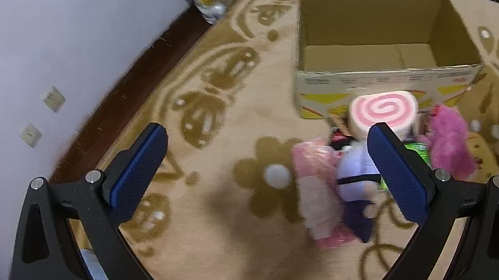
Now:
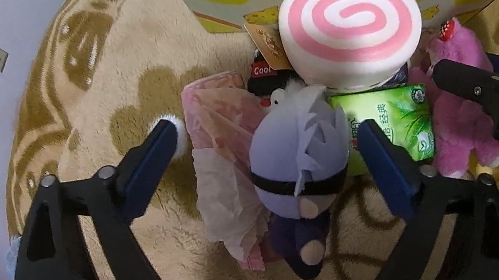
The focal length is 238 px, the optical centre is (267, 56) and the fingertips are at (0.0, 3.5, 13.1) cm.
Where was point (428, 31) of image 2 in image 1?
[427, 112]
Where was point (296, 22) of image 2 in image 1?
[359, 112]
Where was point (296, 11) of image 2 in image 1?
[358, 107]
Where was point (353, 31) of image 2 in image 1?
[384, 115]
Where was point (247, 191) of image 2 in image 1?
[331, 197]
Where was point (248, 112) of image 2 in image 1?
[333, 157]
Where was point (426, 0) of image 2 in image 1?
[423, 96]
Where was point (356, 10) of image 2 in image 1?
[385, 105]
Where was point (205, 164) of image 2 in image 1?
[308, 184]
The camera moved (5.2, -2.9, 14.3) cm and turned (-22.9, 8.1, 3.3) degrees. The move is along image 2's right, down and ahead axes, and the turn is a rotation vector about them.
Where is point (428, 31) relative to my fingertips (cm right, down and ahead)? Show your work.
In image 1: (427, 112)
Lens distortion: too large to triangulate
Estimated depth ≈ 18.1 cm
Right of the camera ≈ 14.8 cm
Down from the camera ≈ -2.3 cm
From the fingertips = (right, down, depth) − fingertips = (14.8, -2.3, 18.1) − (0.0, 3.5, 13.1) = (14.8, -5.8, 5.0) cm
Between the fingers? no
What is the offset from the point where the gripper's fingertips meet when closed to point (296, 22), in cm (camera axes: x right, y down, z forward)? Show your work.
In image 1: (359, 112)
Lens distortion: too large to triangulate
Estimated depth ≈ 12.0 cm
Right of the camera = (x − centre x) × depth / focal length = (296 − 267) × 12.0 / 238 = 1.5 cm
Down from the camera = (y − centre y) × depth / focal length = (22 − 56) × 12.0 / 238 = -1.7 cm
From the fingertips = (right, down, depth) − fingertips = (1.5, -1.7, 12.0) − (0.0, 3.5, 13.1) = (1.5, -5.2, -1.1) cm
Between the fingers? no
